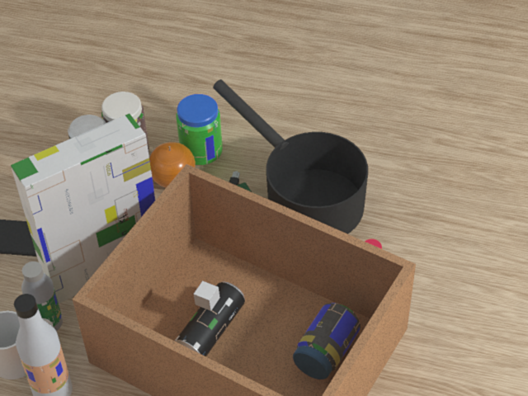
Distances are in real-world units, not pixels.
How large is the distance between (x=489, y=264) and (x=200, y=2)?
83.9 cm

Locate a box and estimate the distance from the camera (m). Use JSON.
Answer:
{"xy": [85, 200], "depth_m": 1.687}

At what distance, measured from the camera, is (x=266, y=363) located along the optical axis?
68.30 inches

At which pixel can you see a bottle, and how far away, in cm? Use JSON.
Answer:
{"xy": [42, 293], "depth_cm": 170.6}

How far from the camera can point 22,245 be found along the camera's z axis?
1.888 metres

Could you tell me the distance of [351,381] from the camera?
1.564 metres

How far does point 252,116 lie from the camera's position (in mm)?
1934

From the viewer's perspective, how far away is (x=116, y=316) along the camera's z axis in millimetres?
1596

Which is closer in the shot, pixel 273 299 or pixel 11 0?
pixel 273 299

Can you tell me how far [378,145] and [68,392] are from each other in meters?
0.713

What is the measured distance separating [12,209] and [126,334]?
458mm

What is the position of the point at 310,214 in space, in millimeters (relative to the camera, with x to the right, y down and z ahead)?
(76, 26, 1828)

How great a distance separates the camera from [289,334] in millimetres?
1768

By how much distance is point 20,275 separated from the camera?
185.9 cm

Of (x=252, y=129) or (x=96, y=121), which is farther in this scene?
(x=252, y=129)

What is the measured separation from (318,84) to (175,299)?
0.553 metres

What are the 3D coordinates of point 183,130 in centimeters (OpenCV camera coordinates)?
(-13.9, -11.6, 194.5)

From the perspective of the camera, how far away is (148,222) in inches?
67.34

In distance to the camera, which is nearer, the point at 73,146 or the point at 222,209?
the point at 73,146
